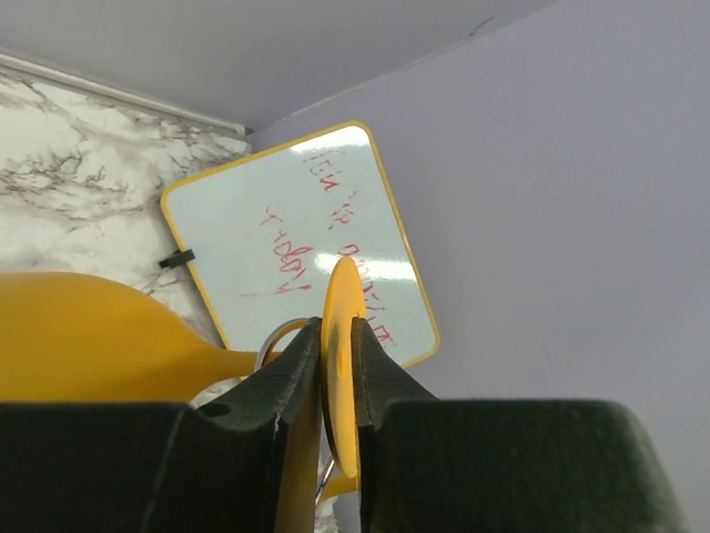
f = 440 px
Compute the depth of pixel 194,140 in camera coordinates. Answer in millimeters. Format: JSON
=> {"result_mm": 624}
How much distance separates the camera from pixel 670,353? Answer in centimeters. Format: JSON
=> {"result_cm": 53.9}
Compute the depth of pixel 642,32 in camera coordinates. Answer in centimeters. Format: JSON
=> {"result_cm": 51.9}
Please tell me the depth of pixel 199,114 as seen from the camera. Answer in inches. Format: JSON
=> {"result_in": 25.5}
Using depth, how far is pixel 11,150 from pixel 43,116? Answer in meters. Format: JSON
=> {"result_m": 0.056}
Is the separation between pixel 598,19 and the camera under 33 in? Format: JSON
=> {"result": true}
